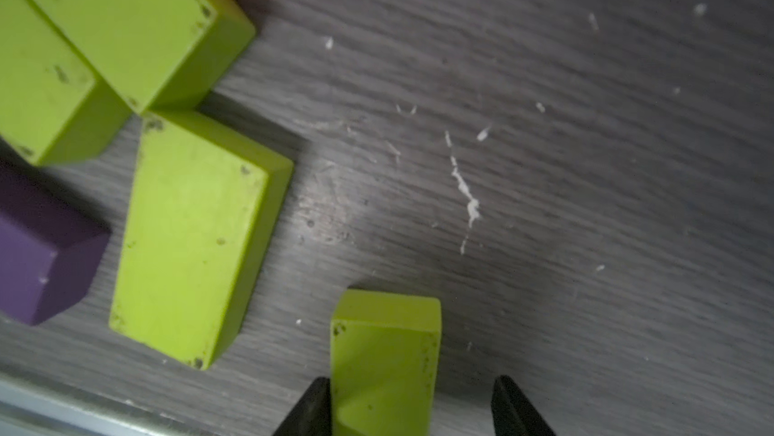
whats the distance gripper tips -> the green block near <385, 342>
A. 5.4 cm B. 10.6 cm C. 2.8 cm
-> C.
